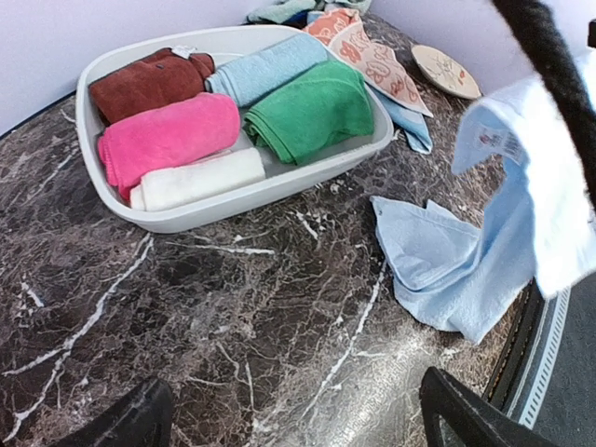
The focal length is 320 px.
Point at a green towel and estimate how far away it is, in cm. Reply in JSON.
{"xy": [321, 109], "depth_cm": 37.0}
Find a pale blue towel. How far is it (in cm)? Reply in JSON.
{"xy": [251, 76], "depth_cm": 39.2}
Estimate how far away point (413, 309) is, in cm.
35.0
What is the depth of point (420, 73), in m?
0.634
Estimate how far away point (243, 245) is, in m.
0.340
